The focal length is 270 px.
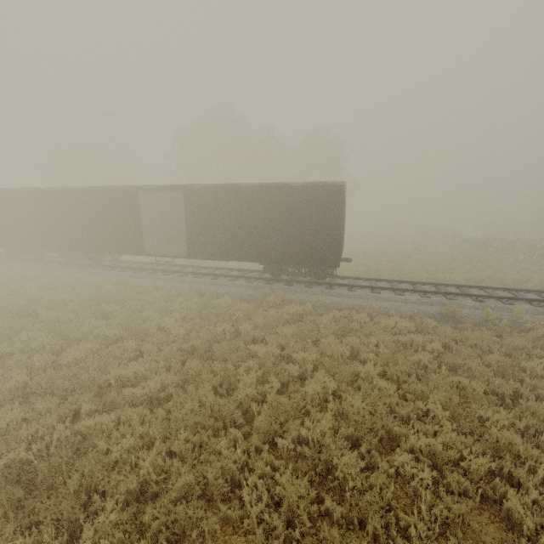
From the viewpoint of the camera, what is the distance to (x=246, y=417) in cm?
596

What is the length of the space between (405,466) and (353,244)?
26.3 m

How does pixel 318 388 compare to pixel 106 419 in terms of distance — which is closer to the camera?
pixel 106 419

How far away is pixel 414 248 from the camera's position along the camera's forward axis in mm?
27766

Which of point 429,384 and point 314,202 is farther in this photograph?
point 314,202

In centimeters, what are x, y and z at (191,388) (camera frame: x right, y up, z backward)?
(-173, -252, -588)

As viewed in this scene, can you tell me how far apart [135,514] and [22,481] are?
6.48ft

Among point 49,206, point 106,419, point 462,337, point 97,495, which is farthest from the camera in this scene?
point 49,206

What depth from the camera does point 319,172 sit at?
1368 inches

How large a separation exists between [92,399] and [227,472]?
3.82 metres

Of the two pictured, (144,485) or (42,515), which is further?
(144,485)

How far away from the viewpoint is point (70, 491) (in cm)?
397

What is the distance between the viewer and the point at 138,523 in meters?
3.72

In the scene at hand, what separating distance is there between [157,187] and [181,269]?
5039mm

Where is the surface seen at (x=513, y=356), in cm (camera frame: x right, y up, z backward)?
(706, -247, -794)

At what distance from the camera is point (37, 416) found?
581 centimetres

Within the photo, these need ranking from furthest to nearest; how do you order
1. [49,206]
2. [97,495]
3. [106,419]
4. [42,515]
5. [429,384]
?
1. [49,206]
2. [429,384]
3. [106,419]
4. [97,495]
5. [42,515]

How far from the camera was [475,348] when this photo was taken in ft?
28.3

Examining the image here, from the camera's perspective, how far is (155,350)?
819 cm

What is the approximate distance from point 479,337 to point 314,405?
6.34 meters
